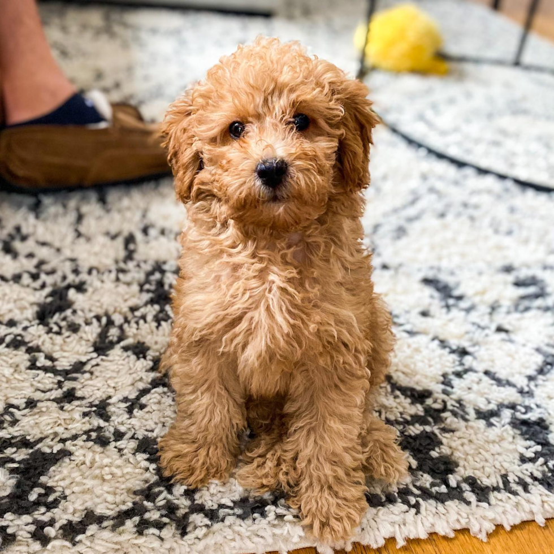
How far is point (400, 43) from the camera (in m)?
1.372
